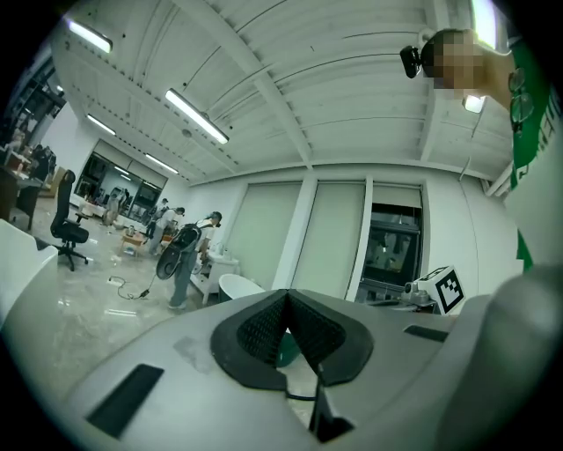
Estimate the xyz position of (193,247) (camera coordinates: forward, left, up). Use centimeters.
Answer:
(151.9, 118.3, -28.6)

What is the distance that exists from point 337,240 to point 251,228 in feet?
5.404

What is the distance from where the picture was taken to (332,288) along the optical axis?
157.6 centimetres

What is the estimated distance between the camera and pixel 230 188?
10.680 feet

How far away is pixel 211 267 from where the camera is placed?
1.873 metres

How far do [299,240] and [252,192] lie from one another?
1.750 metres

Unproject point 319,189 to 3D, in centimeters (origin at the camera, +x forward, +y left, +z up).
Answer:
(217.6, -59.9, 61.3)

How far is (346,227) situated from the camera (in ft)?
5.769

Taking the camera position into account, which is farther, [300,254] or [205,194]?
[205,194]

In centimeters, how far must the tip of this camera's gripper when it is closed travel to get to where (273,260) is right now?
210.6

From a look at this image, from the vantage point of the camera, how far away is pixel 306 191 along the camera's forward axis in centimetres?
209.5

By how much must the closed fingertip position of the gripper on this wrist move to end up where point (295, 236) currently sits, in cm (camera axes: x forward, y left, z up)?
(181.3, -14.8, -10.1)

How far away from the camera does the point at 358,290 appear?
149.9 centimetres

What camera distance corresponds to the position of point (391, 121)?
1038mm

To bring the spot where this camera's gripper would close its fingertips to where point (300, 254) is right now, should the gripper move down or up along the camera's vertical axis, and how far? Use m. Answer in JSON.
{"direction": "down", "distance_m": 0.372}

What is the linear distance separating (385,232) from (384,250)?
0.252 metres

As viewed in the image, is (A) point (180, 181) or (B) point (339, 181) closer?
(B) point (339, 181)

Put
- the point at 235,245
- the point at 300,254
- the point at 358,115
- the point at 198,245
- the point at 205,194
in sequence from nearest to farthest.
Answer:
the point at 358,115 < the point at 198,245 < the point at 300,254 < the point at 235,245 < the point at 205,194

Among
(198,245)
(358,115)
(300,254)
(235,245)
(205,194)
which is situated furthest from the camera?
(205,194)

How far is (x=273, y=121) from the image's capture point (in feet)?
5.355

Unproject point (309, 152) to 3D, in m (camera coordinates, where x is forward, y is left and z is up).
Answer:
(1.947, -0.394, 1.165)

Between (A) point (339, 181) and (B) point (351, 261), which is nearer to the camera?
(B) point (351, 261)

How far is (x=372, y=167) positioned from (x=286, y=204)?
1522 millimetres

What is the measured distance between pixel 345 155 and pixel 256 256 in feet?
7.192

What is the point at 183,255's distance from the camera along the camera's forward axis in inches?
57.31

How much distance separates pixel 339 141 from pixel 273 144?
1096 millimetres

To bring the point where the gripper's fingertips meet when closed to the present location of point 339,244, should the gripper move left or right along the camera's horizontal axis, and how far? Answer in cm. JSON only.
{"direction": "right", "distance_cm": 73.7}
